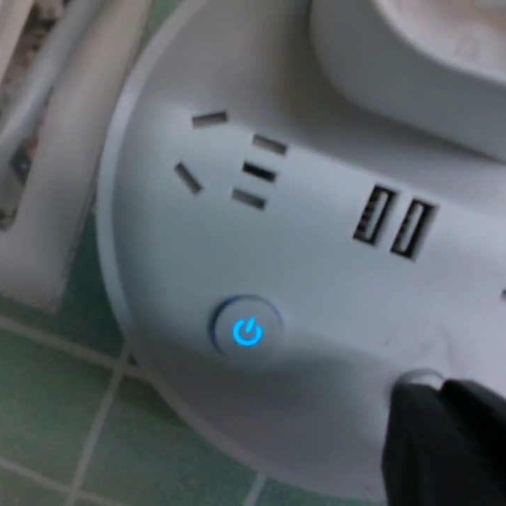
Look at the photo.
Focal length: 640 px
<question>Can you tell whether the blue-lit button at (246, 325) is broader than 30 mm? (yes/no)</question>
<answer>No.</answer>
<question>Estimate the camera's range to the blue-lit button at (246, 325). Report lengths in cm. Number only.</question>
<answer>14.3</answer>
